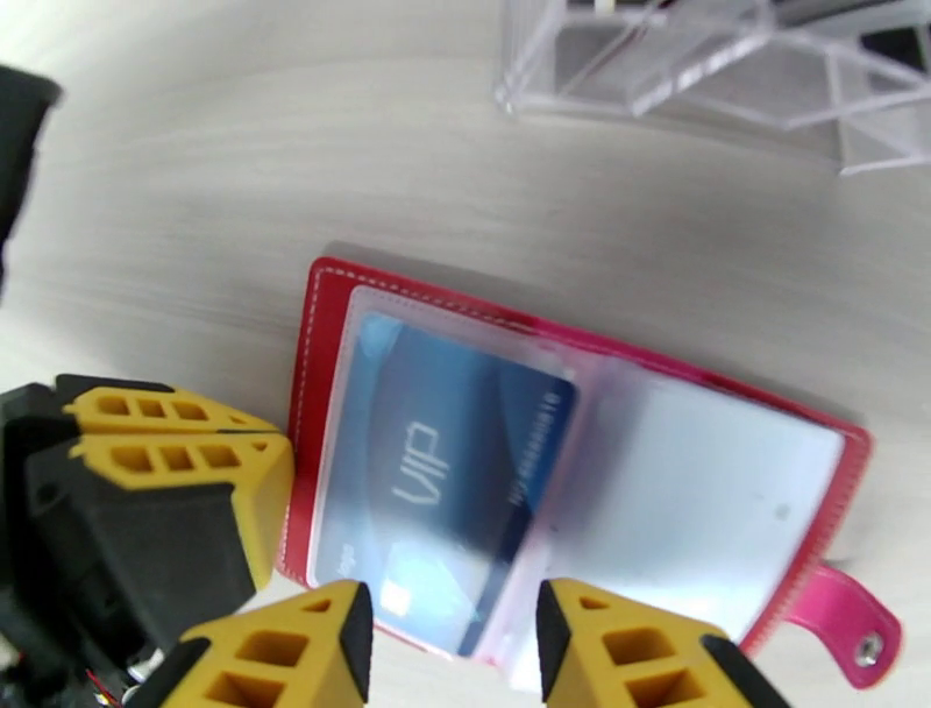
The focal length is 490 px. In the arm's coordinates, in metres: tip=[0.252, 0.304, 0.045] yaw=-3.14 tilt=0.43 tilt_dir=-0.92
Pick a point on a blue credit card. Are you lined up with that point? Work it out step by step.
Blue credit card: pixel (450, 431)
Going straight down, the gripper lands at: (499, 544)
Gap right in the image ≈ -0.012 m
Gap up in the image ≈ 0.029 m
Image right, in the arm's axes = (cos(yaw), sin(yaw)) = (cos(-3.14), sin(-3.14)) = (-1.000, -0.002)
Image up, in the arm's axes = (-sin(yaw), cos(yaw)) = (0.002, -1.000)
Move = gap right × image right + gap up × image up = -0.012 × (-1.000, -0.002) + 0.029 × (0.002, -1.000) = (0.012, -0.029) m
New position = tip + move = (0.252, 0.304) + (0.012, -0.029) = (0.264, 0.275) m
Distance to move = √(0.012² + (-0.029)²) = 0.031 m
Lined up (within 0.02 m)? 0.031 ≥ 0.02, so no
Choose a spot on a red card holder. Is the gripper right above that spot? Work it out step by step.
Red card holder: pixel (816, 599)
Going straight down, the gripper lands at: (499, 544)
Gap right in the image ≈ 0.099 m
Gap up in the image ≈ -0.025 m
Image right, in the arm's axes = (cos(yaw), sin(yaw)) = (cos(-3.14), sin(-3.14)) = (-1.000, -0.002)
Image up, in the arm's axes = (-sin(yaw), cos(yaw)) = (0.002, -1.000)
Move = gap right × image right + gap up × image up = 0.099 × (-1.000, -0.002) + (-0.025) × (0.002, -1.000) = (-0.099, 0.025) m
New position = tip + move = (0.252, 0.304) + (-0.099, 0.025) = (0.153, 0.329) m
Distance to move = √((-0.099)² + 0.025²) = 0.102 m
Lined up (within 0.02 m)? 0.102 ≥ 0.02, so no
